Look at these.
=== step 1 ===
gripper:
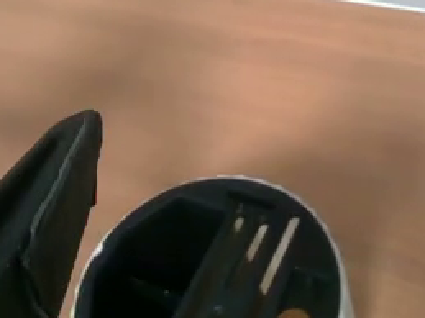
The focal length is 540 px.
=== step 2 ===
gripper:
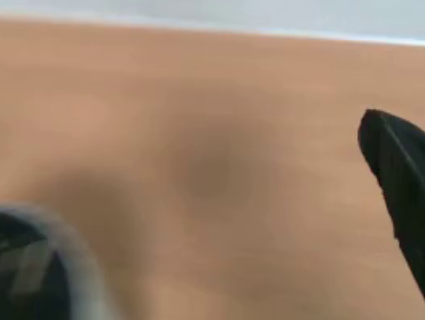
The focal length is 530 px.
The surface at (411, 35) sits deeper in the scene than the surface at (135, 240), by 0.098 m.
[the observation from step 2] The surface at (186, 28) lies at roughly 0.695 m from the camera.
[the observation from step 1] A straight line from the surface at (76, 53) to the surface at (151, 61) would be 0.138 m long.
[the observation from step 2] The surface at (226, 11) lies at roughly 0.658 m from the camera.
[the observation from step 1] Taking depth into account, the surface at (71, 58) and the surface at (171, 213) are 0.570 m apart.
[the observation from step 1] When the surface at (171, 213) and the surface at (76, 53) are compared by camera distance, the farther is the surface at (76, 53).
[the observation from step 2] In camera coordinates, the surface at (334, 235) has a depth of 0.549 m.
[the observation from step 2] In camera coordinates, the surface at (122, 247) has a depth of 0.546 m.
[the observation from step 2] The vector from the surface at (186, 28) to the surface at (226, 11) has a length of 0.065 m.
